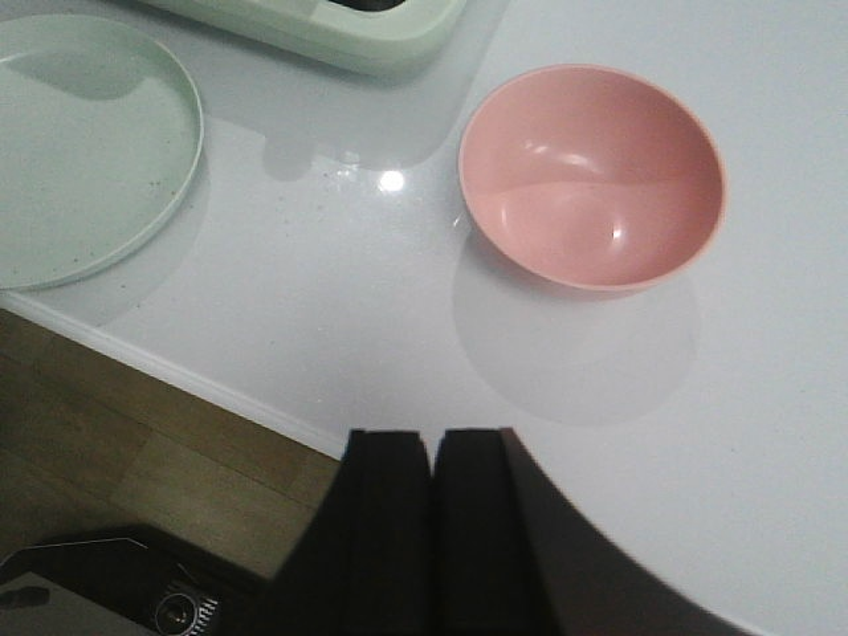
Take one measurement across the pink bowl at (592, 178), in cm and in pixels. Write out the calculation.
True span ≈ 13.3 cm
Edges: (471, 118), (711, 237)
Apparent span = √((711 − 471)² + (237 − 118)²) = 268 px
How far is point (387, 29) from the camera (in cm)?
35.8
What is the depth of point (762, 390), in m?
0.347
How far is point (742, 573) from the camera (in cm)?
31.1
